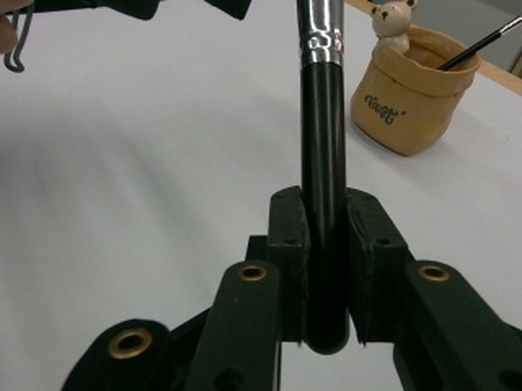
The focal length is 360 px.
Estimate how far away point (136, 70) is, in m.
0.342
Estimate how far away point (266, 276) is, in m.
0.065
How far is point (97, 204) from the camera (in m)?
0.228
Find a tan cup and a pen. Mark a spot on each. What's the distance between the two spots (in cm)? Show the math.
Tan cup: pixel (408, 93), depth ≈ 26.0 cm
Pen: pixel (457, 61), depth ≈ 27.0 cm
Difference across the image ≈ 5.0 cm
Depth difference = 27.0 - 26.0 = 1.0 cm
Total distance = √(difference across the image² + depth difference²) = √(5.0² + 1.0²) = 5.1 cm
